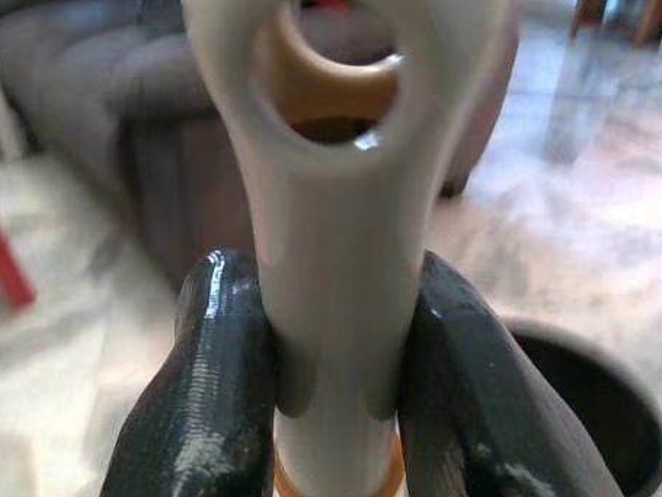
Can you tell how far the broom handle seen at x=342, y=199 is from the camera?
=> 2.5 inches
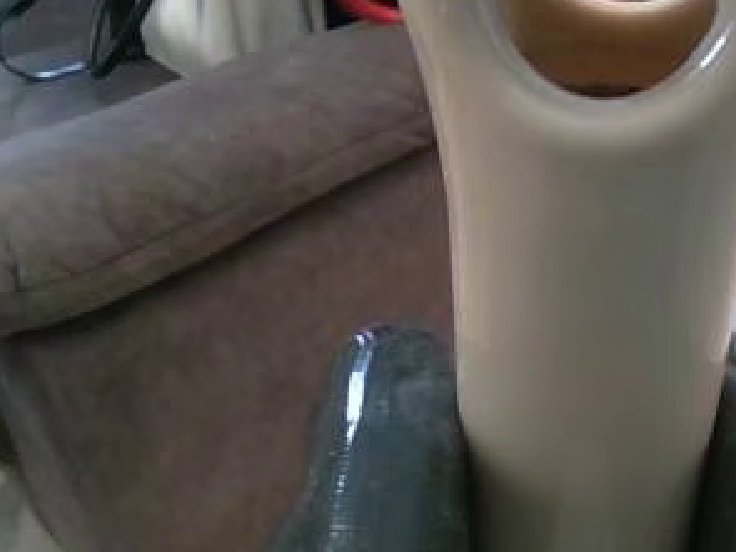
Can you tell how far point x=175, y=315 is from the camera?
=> 31.2 inches
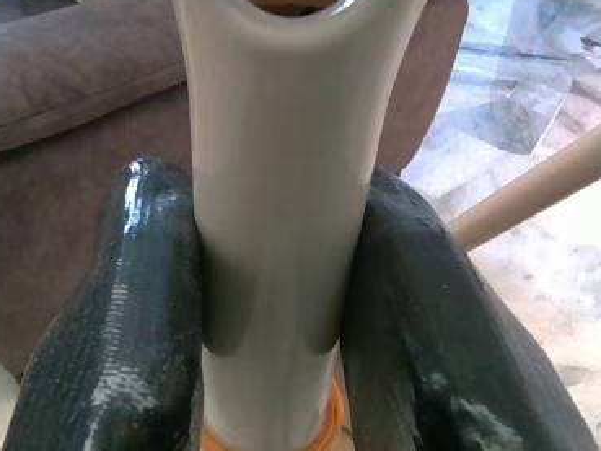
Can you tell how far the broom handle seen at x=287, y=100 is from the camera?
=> 2.5 inches
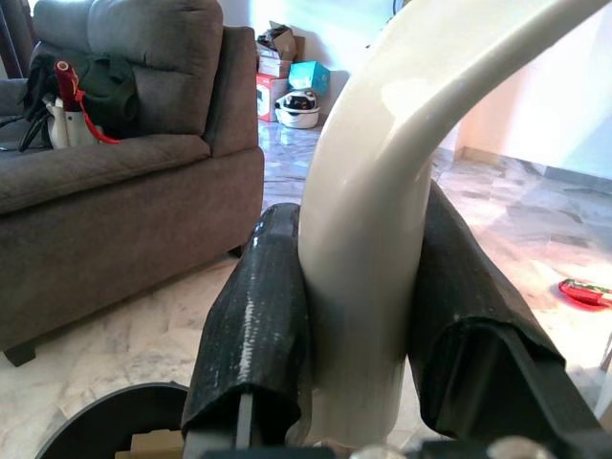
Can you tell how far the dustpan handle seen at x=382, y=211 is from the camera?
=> 2.3 inches
